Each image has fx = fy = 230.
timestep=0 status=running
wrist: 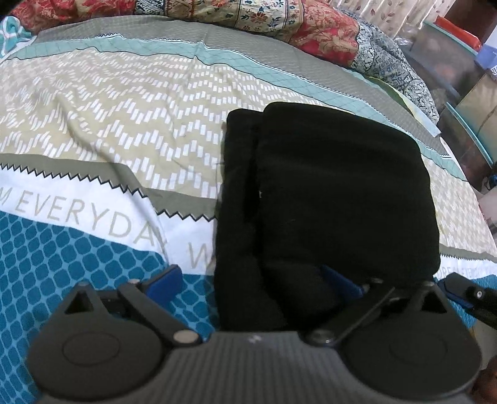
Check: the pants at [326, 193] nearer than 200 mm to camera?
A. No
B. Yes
B
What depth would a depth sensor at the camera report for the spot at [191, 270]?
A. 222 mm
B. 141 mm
B
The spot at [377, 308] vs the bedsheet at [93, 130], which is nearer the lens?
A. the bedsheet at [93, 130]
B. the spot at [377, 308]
B
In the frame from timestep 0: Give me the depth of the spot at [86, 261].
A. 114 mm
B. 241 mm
A
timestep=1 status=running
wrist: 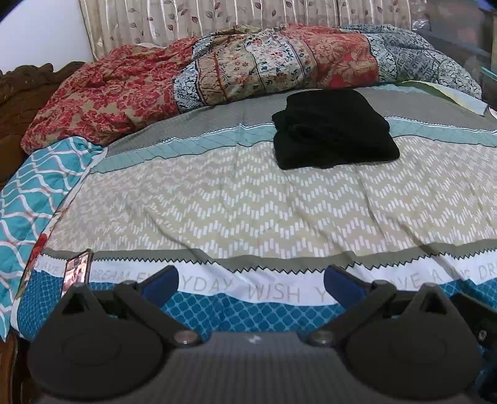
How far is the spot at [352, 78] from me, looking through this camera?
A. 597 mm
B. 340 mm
A
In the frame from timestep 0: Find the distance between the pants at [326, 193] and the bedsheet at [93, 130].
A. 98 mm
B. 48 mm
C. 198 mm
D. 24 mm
C
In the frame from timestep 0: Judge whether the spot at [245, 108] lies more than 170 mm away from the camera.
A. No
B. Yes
B
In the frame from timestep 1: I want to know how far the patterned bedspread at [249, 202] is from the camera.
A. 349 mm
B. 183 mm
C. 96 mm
A
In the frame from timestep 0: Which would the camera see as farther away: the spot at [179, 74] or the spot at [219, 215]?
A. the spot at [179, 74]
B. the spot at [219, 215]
A
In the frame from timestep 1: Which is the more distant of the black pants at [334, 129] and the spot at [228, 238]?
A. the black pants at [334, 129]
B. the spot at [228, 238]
A
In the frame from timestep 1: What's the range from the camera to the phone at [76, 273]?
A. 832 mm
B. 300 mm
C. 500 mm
B
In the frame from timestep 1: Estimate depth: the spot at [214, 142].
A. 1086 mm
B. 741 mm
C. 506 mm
C
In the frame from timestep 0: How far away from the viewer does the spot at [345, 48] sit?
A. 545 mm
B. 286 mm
A
